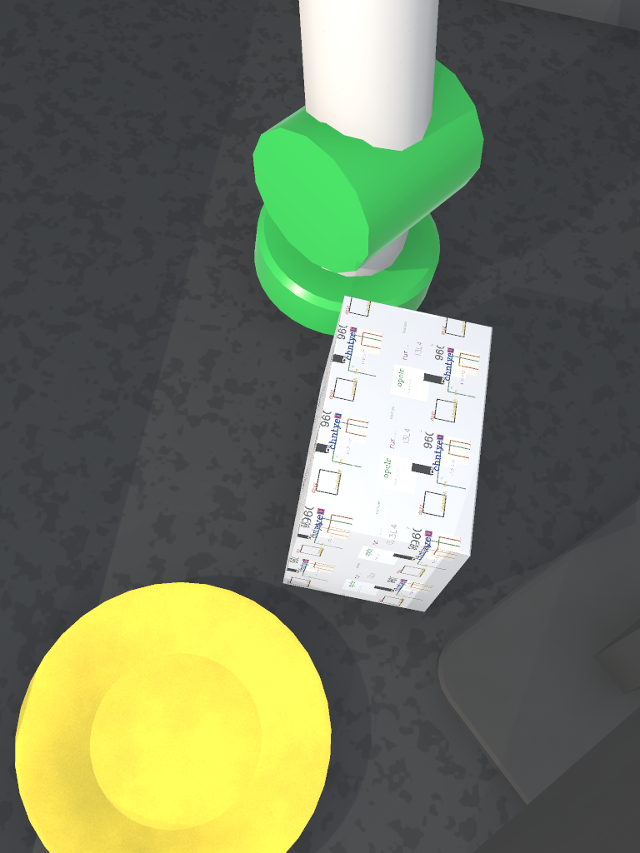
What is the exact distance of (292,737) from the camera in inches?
19.12

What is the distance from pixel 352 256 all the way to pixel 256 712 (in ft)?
0.830

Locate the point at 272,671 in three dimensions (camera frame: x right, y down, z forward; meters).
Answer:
(-0.025, 0.129, 0.500)

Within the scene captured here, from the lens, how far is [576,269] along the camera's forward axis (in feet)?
2.178

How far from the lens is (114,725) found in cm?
48.5

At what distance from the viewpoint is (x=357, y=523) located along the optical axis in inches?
17.72

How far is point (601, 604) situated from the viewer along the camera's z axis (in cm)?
54.2

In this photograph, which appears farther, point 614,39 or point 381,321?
point 614,39

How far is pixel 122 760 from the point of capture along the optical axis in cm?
47.8

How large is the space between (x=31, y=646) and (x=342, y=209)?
0.937 ft

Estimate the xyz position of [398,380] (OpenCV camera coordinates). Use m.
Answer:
(0.041, -0.024, 0.489)

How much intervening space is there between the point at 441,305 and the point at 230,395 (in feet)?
0.518

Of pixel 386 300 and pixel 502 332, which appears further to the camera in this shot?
pixel 502 332

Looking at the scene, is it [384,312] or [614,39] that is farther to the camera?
[614,39]

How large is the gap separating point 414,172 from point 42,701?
33.6 centimetres

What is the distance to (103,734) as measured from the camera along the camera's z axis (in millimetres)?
482

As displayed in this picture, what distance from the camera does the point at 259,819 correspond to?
18.37 inches
